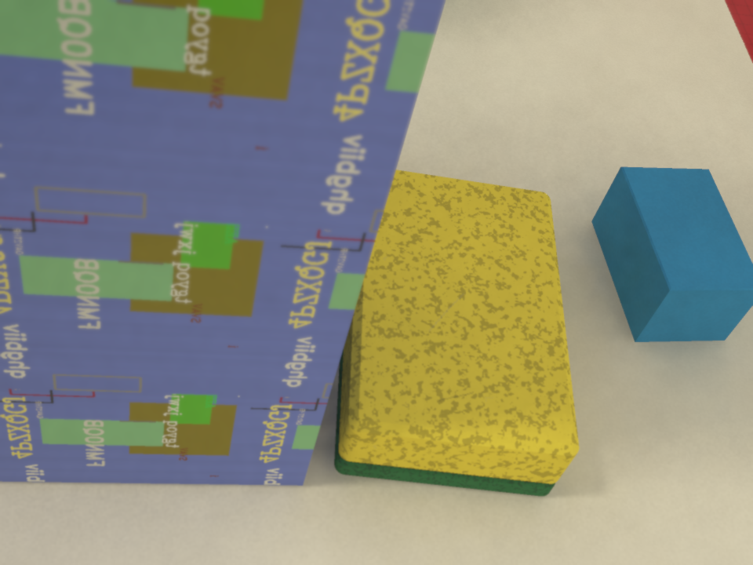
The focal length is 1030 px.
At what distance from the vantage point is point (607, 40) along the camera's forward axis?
38.3 centimetres

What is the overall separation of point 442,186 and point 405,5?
14.9 cm

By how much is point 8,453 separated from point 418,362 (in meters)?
0.095

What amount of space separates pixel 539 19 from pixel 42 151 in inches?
10.50

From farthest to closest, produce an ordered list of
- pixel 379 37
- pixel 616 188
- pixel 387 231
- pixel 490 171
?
pixel 490 171 → pixel 616 188 → pixel 387 231 → pixel 379 37

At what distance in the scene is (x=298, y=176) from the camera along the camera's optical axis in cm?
16.2

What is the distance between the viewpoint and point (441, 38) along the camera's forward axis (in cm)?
36.5

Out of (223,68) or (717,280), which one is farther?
(717,280)

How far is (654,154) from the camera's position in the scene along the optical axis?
0.348m

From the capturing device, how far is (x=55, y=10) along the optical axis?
133 mm

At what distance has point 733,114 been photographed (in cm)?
37.0

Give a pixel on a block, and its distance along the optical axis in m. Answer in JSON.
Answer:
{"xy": [674, 255], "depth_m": 0.284}

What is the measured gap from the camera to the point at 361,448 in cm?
24.0

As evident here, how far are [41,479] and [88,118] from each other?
0.375 ft

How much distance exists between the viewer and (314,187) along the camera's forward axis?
0.539ft

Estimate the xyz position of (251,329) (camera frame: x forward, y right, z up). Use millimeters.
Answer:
(194, -24, -9)

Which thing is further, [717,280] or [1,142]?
[717,280]

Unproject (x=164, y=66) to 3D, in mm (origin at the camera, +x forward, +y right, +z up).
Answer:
(142, -29, 30)
